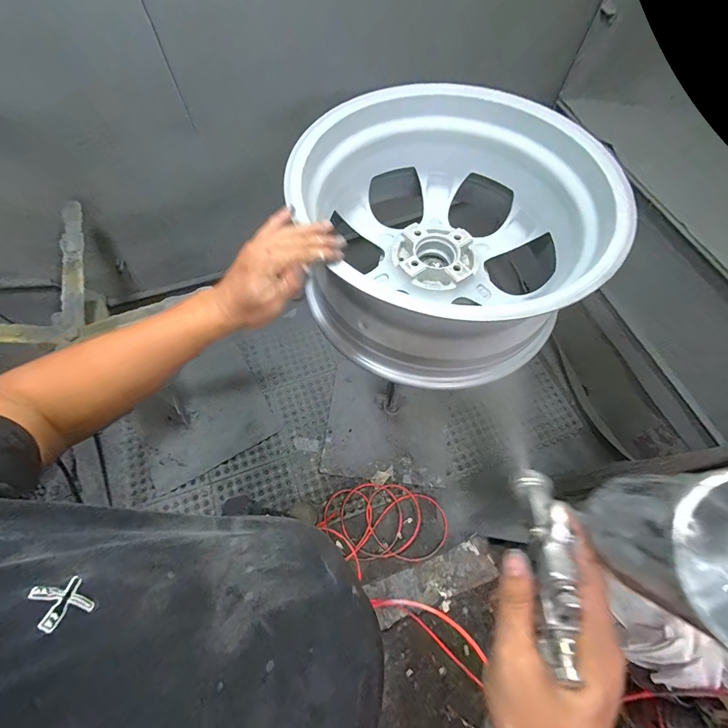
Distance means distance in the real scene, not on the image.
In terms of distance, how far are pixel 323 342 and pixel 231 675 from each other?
4.711 feet

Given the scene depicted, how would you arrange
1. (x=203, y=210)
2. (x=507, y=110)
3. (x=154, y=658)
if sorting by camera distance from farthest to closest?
(x=203, y=210) > (x=507, y=110) > (x=154, y=658)

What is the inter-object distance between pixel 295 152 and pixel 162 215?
0.809 metres

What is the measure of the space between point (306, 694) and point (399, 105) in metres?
0.744

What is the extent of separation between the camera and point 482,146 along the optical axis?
61.6 centimetres

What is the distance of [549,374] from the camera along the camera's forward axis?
1.532 metres

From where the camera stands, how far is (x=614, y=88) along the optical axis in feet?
3.641

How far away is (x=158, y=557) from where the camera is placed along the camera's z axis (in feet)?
0.748

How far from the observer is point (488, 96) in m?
0.558

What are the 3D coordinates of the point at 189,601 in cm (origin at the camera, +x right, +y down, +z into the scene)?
(-11.1, 15.1, 22.2)

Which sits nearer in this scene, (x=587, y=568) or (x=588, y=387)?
(x=587, y=568)

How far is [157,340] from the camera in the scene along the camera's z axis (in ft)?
1.246

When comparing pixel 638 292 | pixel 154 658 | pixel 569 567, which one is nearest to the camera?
pixel 154 658

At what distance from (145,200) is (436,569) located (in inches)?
60.26

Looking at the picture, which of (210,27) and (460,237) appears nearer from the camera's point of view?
(460,237)

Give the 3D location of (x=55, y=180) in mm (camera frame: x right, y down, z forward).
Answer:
(-783, -467, 886)

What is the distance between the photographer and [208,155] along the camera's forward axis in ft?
3.290

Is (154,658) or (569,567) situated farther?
(569,567)

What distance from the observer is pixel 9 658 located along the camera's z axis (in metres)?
0.149

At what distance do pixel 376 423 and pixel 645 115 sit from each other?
1390 mm

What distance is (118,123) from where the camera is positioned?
0.831 meters

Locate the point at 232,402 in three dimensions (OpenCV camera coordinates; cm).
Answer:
(-55.2, 16.1, 146.0)

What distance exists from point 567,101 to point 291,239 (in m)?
1.304
